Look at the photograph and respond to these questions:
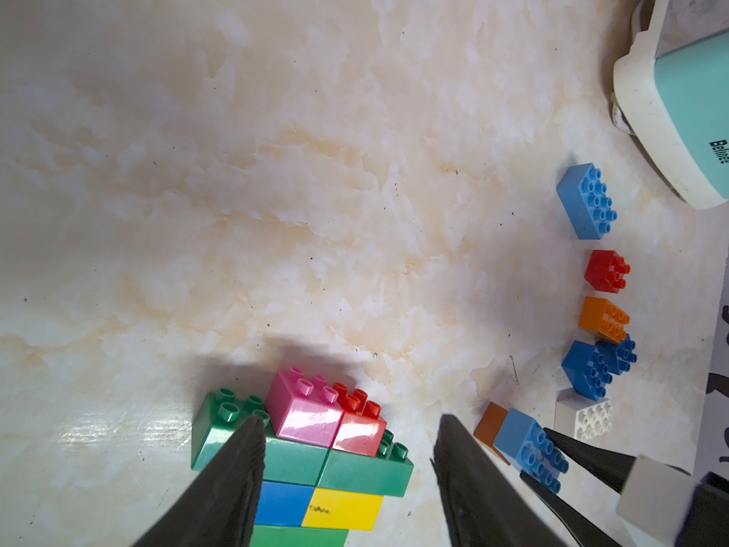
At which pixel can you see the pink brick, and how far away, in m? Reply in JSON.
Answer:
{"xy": [308, 411], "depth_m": 0.154}

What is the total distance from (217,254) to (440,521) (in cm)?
26.1

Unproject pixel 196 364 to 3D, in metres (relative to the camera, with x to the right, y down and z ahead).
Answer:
(-0.087, 0.044, 0.154)

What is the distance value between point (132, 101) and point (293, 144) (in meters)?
0.076

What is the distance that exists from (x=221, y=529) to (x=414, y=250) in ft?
0.587

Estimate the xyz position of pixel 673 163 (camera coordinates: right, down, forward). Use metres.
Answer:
(0.351, -0.118, 0.368)

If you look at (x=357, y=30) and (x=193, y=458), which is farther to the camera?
(x=357, y=30)

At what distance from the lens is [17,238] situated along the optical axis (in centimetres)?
11.5

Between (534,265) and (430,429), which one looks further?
(534,265)

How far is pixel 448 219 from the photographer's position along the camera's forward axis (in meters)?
0.232

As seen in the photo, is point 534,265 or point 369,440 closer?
point 369,440

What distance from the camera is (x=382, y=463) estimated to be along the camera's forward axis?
0.592 ft

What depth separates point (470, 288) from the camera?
0.823 feet

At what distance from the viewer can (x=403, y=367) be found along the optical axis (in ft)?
0.734

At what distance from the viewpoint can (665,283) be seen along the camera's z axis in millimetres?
444

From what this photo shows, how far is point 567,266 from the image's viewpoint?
31.7 centimetres

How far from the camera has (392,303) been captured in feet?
0.700

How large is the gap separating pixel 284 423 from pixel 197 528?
9.4cm
